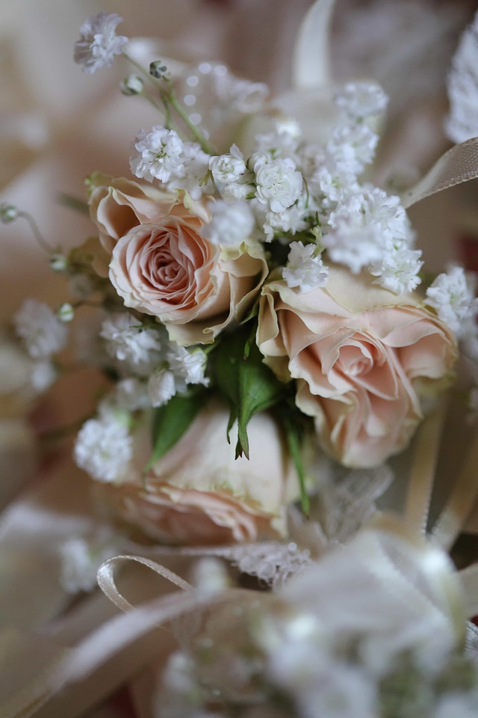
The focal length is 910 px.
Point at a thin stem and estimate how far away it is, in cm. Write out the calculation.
Location: (173, 103)
Edges: (123, 50), (213, 154)
Apparent span = sqrt((213 - 123)^2 + (154 - 50)^2) = 138 px
Real span: about 2.7 cm
Depth = focal length * real span / apparent span = 910 * 2.7 / 138 = 17.8 cm
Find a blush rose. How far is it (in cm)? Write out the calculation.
Location: (209, 485)
Edges: (106, 500), (294, 472)
Apparent span = sqrt((294 - 106)^2 + (500 - 472)^2) = 190 px
Real span: about 4.0 cm
Depth = focal length * real span / apparent span = 910 * 4.0 / 190 = 19.2 cm
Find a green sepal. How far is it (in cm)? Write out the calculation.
Location: (244, 383)
Edges: (238, 330), (247, 458)
Apparent span = sqrt((247 - 238)^2 + (458 - 330)^2) = 128 px
Real span: about 2.5 cm
Depth = focal length * real span / apparent span = 910 * 2.5 / 128 = 17.8 cm
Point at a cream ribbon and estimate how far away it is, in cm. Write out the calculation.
Location: (424, 467)
Edges: (412, 526), (441, 398)
Apparent span = sqrt((441 - 412)^2 + (526 - 398)^2) = 131 px
Real span: about 2.9 cm
Depth = focal length * real span / apparent span = 910 * 2.9 / 131 = 20.1 cm
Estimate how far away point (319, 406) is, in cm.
18.5
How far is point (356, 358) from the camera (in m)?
0.177
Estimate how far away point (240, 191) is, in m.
0.170
